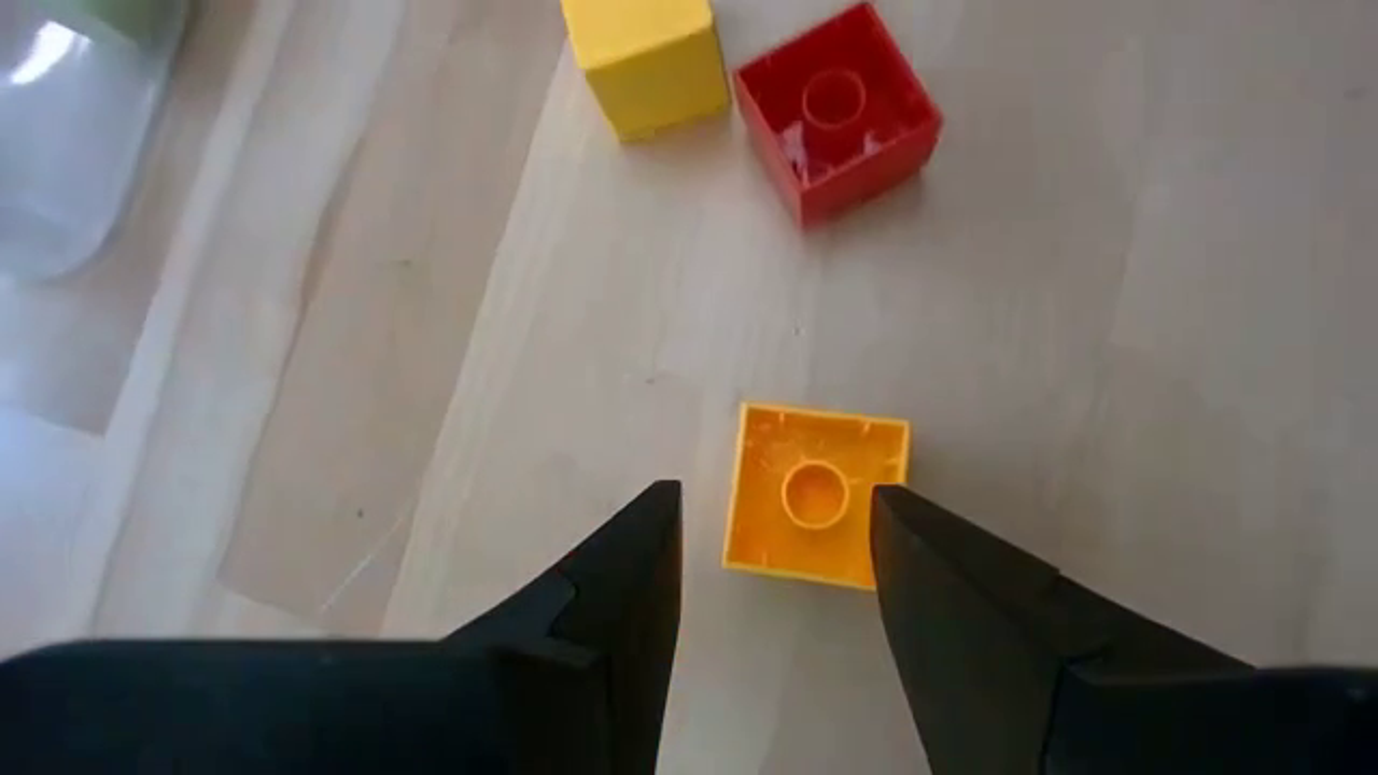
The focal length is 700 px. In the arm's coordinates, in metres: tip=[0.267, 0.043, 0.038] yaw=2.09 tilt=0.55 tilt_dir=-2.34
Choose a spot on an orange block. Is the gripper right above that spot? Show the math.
Orange block: pixel (814, 455)
Going straight down, the gripper lands at: (771, 517)
Offset right in the picture ~ 0.009 m
Offset up in the picture ~ 0.012 m
Picture right, in the arm's axes = (cos(yaw), sin(yaw)) = (cos(2.09), sin(2.09)) = (-0.496, 0.868)
Picture up, in the arm's axes = (-sin(yaw), cos(yaw)) = (-0.868, -0.496)
Move = offset right * picture right + offset up * picture up = 0.009 * (-0.496, 0.868) + 0.012 * (-0.868, -0.496) = (-0.015, 0.002) m
Target = tip + move = (0.267, 0.043) + (-0.015, 0.002) = (0.252, 0.045) m
Length of the move = sqrt((-0.015)**2 + 0.002**2) = 0.015 m
Lined up (within 0.02 m)? 0.015 < 0.02, so yes
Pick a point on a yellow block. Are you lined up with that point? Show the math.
Yellow block: pixel (642, 41)
Going straight down, the gripper lands at: (771, 517)
Offset right in the picture ~ -0.022 m
Offset up in the picture ~ 0.094 m
Picture right, in the arm's axes = (cos(yaw), sin(yaw)) = (cos(2.09), sin(2.09)) = (-0.496, 0.868)
Picture up, in the arm's axes = (-sin(yaw), cos(yaw)) = (-0.868, -0.496)
Move = offset right * picture right + offset up * picture up = -0.022 * (-0.496, 0.868) + 0.094 * (-0.868, -0.496) = (-0.071, -0.066) m
Target = tip + move = (0.267, 0.043) + (-0.071, -0.066) = (0.196, -0.023) m
Length of the move = sqrt((-0.071)**2 + (-0.066)**2) = 0.097 m
Lined up (within 0.02 m)? 0.097 >= 0.02, so no
